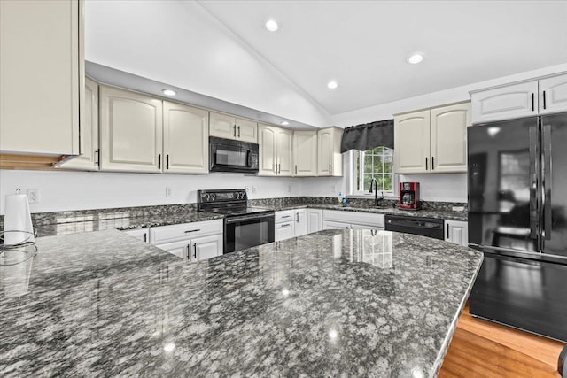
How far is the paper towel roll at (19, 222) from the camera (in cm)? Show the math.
Edge pixels: (17, 192), (19, 244)
Real size: about 27.6 cm
Apparent size = sqrt((19 - 17)^2 + (244 - 192)^2) = 52 px
Focal length: about 260 px
Depth = focal length * real size / apparent size = 260 * 27.6 / 52 = 138.0 cm
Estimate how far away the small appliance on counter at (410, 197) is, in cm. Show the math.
Edge pixels: (409, 182), (409, 210)
Real size: about 36.8 cm
Apparent size = 210 - 182 = 28 px
Depth = focal length * real size / apparent size = 260 * 36.8 / 28 = 341.7 cm
